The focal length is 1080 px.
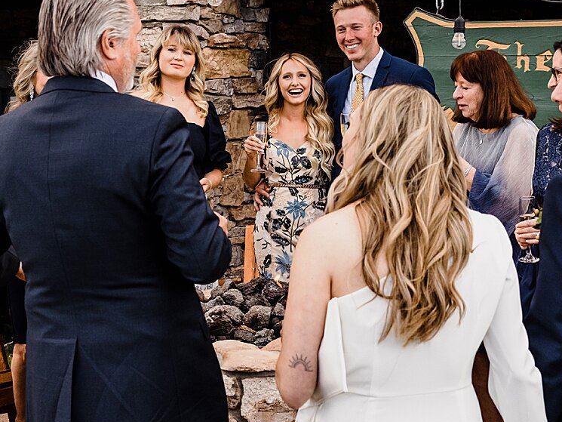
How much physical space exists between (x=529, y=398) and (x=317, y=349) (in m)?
0.51

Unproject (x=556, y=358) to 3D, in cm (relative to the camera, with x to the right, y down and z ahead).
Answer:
(64, 34, 259)

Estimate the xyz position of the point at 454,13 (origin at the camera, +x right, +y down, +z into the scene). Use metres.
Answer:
(1.38, -1.57, 8.61)

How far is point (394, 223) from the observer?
2397 mm

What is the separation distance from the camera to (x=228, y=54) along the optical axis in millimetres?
7723

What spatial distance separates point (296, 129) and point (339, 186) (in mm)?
3080

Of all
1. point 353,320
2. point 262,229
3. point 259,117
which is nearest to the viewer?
point 353,320

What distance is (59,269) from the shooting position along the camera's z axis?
2.59 m

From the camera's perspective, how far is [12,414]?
5402 millimetres

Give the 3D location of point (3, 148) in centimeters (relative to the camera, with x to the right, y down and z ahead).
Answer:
(-69, -16, 265)

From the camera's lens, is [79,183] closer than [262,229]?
Yes

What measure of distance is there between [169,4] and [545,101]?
288cm

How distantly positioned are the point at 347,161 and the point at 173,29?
119 inches

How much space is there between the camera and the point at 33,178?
8.45 ft

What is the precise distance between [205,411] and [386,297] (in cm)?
62

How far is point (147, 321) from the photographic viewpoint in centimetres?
263

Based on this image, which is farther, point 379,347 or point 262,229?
point 262,229

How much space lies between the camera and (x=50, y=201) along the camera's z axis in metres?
2.56

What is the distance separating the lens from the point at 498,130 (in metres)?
4.98

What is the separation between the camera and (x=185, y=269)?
8.41ft

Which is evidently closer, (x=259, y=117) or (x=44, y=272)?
(x=44, y=272)

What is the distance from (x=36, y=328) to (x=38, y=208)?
33cm

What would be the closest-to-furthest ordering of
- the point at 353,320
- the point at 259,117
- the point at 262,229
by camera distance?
the point at 353,320
the point at 262,229
the point at 259,117
